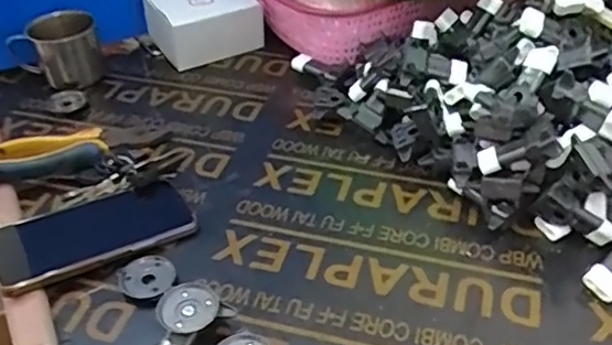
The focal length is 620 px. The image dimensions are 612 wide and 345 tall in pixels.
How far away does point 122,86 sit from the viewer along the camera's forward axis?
716 mm

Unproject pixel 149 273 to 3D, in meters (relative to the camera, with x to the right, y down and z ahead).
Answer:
(-0.126, 0.082, 0.498)

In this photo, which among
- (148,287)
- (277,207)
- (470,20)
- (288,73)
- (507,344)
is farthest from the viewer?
(288,73)

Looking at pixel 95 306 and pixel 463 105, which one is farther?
pixel 463 105

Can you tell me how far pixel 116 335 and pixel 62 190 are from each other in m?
0.181

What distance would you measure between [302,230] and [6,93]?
0.417 meters

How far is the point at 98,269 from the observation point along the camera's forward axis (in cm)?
50.2

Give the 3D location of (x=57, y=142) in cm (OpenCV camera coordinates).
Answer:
(-23.6, -2.8, 59.6)

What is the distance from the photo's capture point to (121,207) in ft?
1.833

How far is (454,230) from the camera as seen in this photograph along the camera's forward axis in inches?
21.24

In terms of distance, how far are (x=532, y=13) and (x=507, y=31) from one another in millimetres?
50

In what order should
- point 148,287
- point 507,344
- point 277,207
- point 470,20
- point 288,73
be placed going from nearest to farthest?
point 507,344 < point 148,287 < point 277,207 < point 470,20 < point 288,73

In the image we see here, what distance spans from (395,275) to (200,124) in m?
0.273

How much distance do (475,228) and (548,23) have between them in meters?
0.202

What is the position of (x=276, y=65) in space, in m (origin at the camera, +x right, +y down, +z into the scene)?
(-0.036, -0.127, 0.751)

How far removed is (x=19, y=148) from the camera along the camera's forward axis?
59.3 centimetres

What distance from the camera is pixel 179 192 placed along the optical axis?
569 millimetres

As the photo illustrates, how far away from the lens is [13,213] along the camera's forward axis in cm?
57.2

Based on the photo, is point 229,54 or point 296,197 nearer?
point 296,197

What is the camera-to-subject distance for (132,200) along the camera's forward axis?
0.564 m

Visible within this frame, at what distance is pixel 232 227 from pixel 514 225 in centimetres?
24.4

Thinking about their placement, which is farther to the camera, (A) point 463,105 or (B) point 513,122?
(A) point 463,105

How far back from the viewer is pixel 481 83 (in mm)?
582
